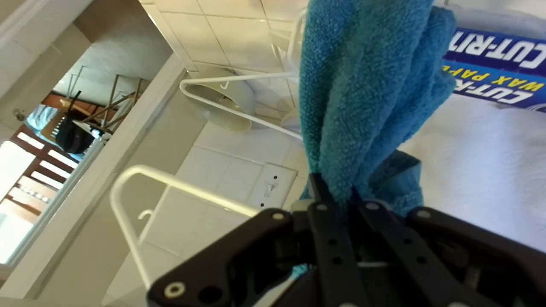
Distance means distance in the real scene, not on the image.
Q: For the log: distance between the point at 214,208 and the point at 179,134?
A: 22.5 centimeters
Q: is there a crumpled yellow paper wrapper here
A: No
Q: Where in the image do you see the towel, and how far from the camera (in cm)?
A: 362,89, 13.6 centimeters
